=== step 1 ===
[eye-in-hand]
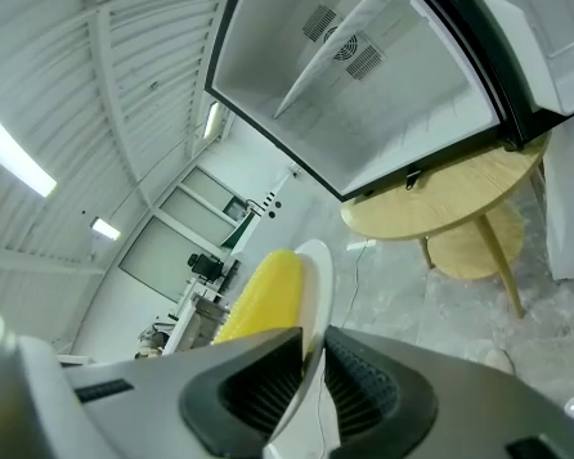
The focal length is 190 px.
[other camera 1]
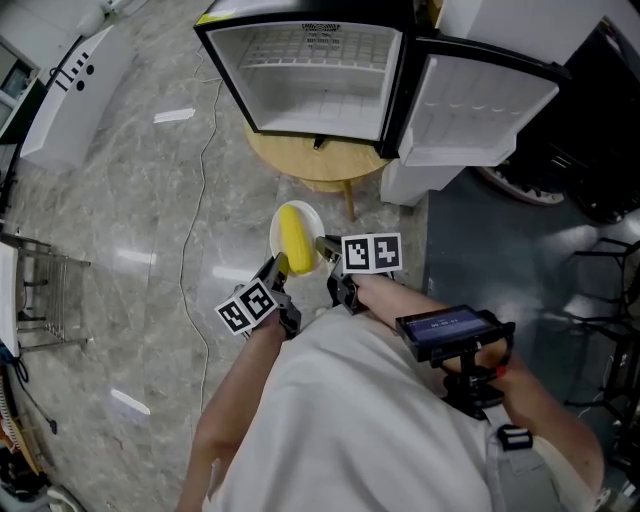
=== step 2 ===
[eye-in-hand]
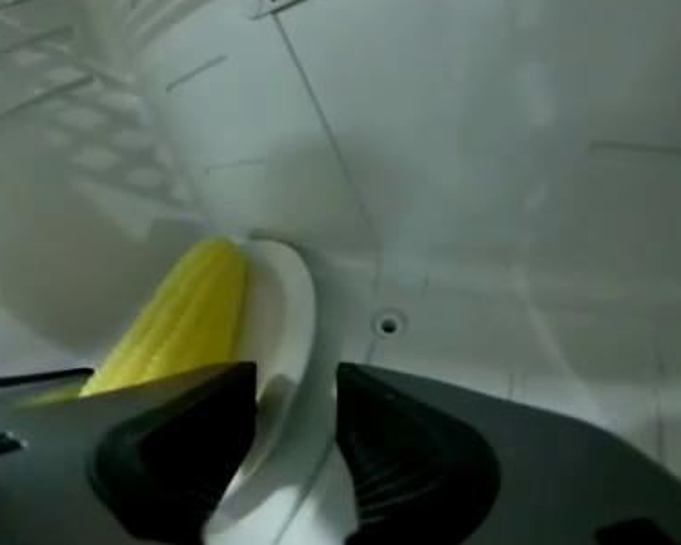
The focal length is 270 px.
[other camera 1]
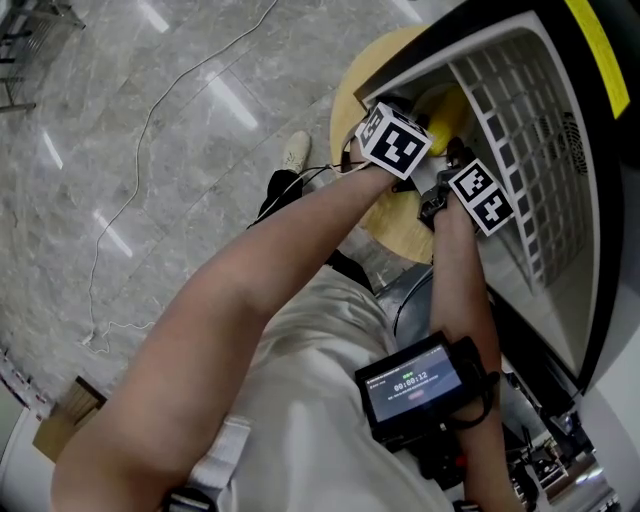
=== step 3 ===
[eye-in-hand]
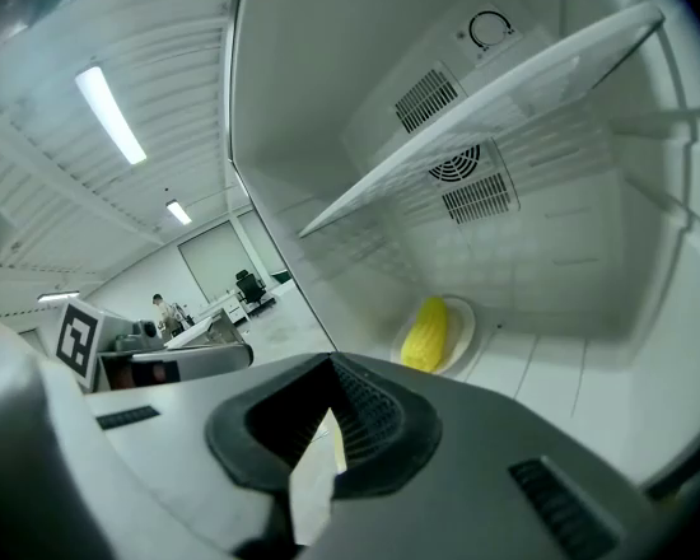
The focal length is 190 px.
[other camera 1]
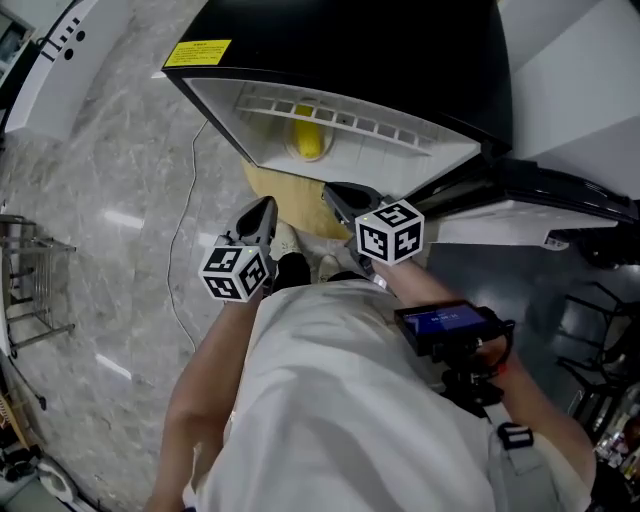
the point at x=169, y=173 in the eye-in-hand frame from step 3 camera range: 187.3 centimetres
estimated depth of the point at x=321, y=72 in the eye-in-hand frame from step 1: 43.4 centimetres
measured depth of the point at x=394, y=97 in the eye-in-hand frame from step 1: 39.2 centimetres
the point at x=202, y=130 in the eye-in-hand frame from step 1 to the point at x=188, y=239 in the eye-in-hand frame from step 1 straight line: 277.0 centimetres
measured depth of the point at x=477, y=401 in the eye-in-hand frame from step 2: 7.5 centimetres
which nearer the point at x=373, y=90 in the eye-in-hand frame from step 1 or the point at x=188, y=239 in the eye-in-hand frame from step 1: The point at x=373, y=90 in the eye-in-hand frame from step 1
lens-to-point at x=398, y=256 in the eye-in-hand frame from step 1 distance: 109.1 centimetres
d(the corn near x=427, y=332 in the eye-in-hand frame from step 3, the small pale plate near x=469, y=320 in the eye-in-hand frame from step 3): 9.5 centimetres
